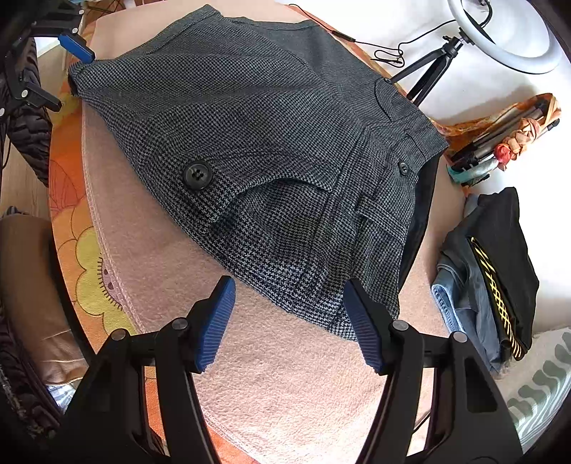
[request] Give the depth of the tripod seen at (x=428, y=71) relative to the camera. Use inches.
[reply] about 11.6 in
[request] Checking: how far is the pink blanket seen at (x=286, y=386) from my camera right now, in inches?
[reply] about 5.2 in
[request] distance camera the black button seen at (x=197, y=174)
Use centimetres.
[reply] about 12.2 cm
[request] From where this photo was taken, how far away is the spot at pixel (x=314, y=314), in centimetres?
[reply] about 13.7 cm
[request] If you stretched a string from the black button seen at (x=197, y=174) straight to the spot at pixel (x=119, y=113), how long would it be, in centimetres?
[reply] about 9.3 cm
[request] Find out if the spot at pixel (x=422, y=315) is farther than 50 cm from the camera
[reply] no
